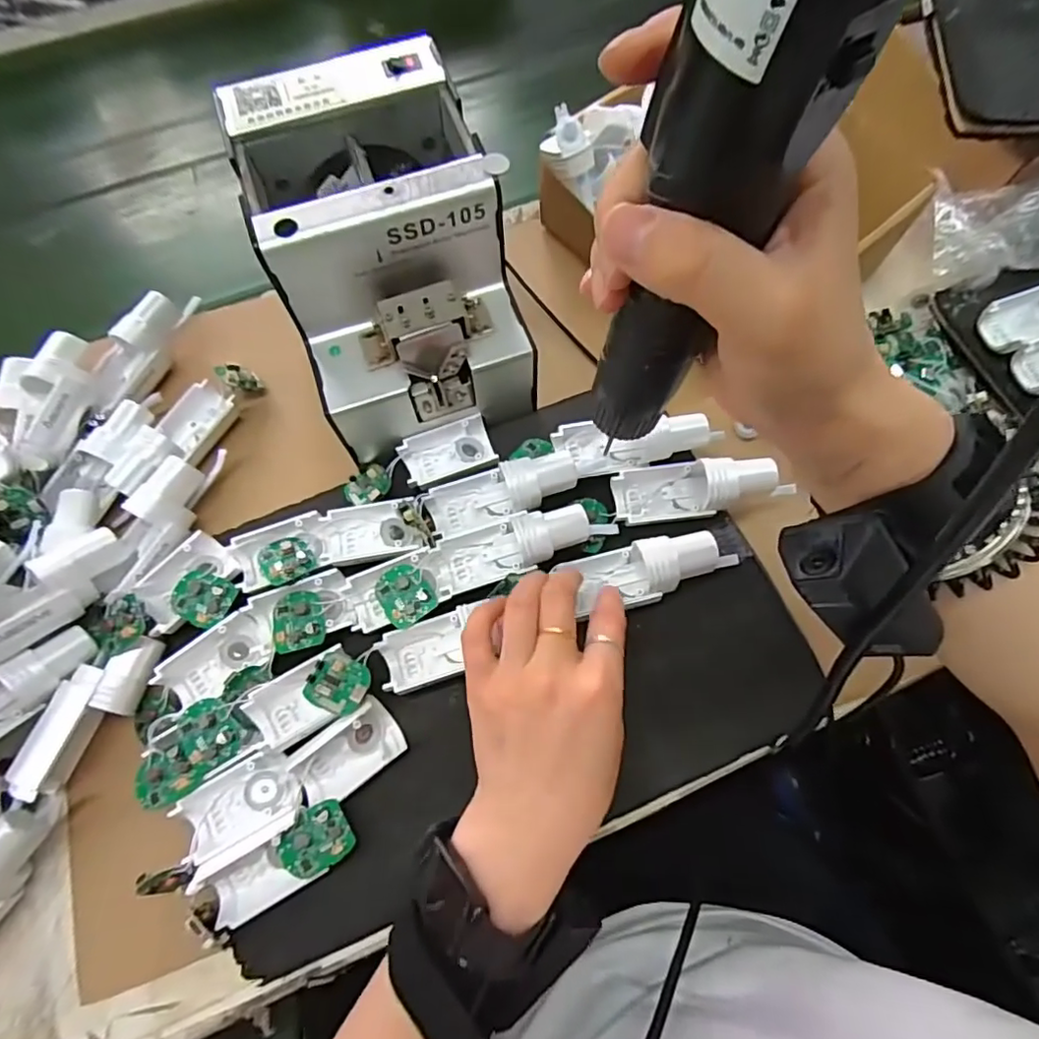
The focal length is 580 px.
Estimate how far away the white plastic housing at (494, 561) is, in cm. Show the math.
Opposite edges: (354, 624), (614, 526)
Actual size ≈ 16.2 cm
Size in the image = √((614 - 354)² + (624 - 526)²) = 278 px
Distance = focal length × actual size / size in the image = 580 × 16.2 / 278 = 33.8 cm
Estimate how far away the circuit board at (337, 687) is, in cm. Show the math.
Opposite edges: (362, 659), (334, 716)
Actual size ≈ 3.4 cm
Size in the image = √((362 - 334)² + (716 - 659)²) = 64 px
Distance = focal length × actual size / size in the image = 580 × 3.4 / 64 = 30.8 cm
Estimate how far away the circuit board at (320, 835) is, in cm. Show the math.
Opposite edges: (278, 859), (349, 823)
Actual size ≈ 4.0 cm
Size in the image = √((349 - 278)² + (859 - 823)²) = 80 px
Distance = focal length × actual size / size in the image = 580 × 4.0 / 80 = 29.0 cm
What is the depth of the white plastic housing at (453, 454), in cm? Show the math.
Opposite edges: (405, 467), (488, 436)
Actual size ≈ 5.7 cm
Size in the image = √((488 - 405)² + (467 - 436)²) = 89 px
Distance = focal length × actual size / size in the image = 580 × 5.7 / 89 = 37.1 cm
